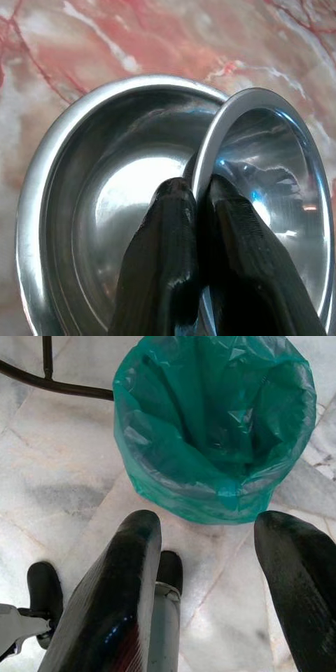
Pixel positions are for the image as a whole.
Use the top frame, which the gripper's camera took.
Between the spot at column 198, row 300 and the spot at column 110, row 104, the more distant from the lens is the spot at column 110, row 104.
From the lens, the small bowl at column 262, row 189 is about 16.0 centimetres away.
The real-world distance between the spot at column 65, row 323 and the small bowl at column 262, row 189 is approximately 11.6 centimetres.
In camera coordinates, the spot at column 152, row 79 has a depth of 15.8 centimetres.
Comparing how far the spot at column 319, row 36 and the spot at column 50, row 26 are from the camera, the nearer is the spot at column 50, row 26.
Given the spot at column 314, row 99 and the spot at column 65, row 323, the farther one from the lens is the spot at column 314, row 99.
